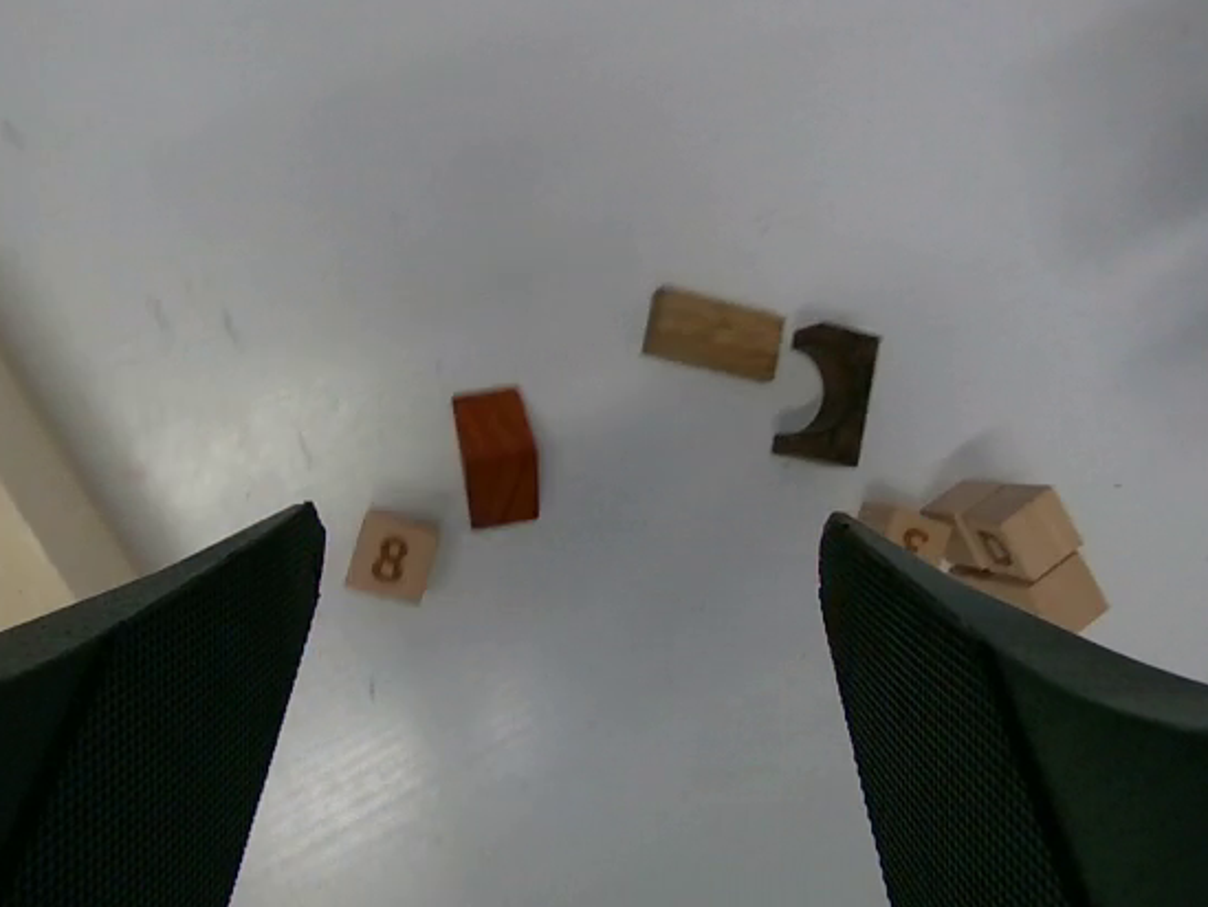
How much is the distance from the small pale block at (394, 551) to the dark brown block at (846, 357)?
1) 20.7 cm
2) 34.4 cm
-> 1)
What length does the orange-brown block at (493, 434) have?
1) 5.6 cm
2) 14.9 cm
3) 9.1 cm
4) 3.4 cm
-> 1)
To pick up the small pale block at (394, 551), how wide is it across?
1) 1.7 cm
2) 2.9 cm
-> 2)
